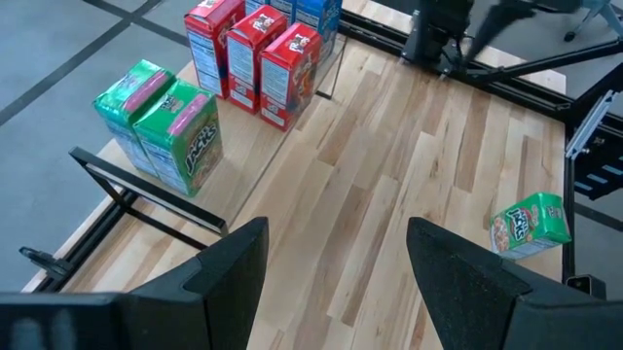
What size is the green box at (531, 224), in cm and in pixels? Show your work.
True size ≈ 12.6 cm
Edge pixels: (491, 238), (564, 213)
Apparent size = √((564 - 491)² + (238 - 213)²) = 77 px
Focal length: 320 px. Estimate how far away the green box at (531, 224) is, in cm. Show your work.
Distance = focal length · true size / apparent size = 320 · 12.6 / 77 = 52.4 cm
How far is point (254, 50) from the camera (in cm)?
35.9
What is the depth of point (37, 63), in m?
1.677
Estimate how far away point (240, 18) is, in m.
0.406
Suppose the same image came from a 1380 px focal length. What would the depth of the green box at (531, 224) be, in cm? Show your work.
Distance = focal length · true size / apparent size = 1380 · 12.6 / 77 = 225.8 cm
